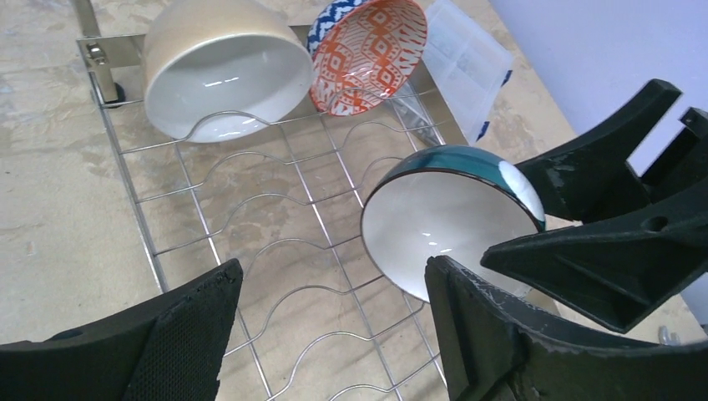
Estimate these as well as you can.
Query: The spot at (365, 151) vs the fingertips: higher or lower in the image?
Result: higher
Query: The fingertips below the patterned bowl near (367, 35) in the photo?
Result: yes
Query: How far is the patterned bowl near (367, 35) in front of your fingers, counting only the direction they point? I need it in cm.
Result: 26.4 cm
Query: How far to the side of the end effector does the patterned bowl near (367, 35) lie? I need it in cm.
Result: right 1.6 cm
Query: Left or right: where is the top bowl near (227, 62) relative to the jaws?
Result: left
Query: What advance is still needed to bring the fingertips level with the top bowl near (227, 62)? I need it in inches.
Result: 6.6 in
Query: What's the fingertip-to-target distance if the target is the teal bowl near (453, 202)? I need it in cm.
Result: 9.4 cm
